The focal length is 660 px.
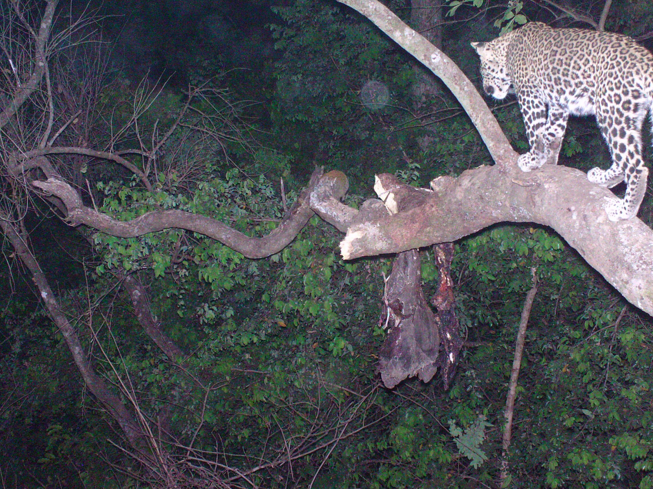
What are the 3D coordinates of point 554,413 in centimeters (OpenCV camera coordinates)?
(225, 167, 635)

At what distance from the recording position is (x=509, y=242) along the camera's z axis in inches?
234

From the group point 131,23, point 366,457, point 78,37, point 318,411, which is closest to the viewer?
point 318,411

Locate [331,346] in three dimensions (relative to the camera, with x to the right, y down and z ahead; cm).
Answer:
(5, 96, 619)

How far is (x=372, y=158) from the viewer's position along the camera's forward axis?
8.77 meters

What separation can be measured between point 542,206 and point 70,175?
19.6 ft

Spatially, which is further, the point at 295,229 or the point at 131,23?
the point at 131,23

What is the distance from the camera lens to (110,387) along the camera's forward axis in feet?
26.0

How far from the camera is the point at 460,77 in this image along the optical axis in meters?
3.38

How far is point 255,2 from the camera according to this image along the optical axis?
12.7 m

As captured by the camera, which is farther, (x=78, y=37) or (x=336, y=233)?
(x=78, y=37)

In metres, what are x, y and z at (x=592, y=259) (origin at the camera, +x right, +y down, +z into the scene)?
(1.09, 0.06, 2.65)

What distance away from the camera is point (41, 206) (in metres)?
9.08

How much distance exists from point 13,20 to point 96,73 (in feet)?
3.19

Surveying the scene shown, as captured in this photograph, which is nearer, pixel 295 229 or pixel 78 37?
pixel 295 229

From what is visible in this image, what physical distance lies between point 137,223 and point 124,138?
2.59 metres

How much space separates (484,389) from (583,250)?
470cm

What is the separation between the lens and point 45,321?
9.51m

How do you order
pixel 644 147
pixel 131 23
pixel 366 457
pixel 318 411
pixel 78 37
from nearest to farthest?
pixel 644 147
pixel 318 411
pixel 366 457
pixel 78 37
pixel 131 23

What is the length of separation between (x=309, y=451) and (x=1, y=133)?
4.24 metres

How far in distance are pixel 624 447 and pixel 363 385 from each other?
8.65 feet

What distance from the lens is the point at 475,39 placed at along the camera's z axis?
858 centimetres

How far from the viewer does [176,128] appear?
325 inches
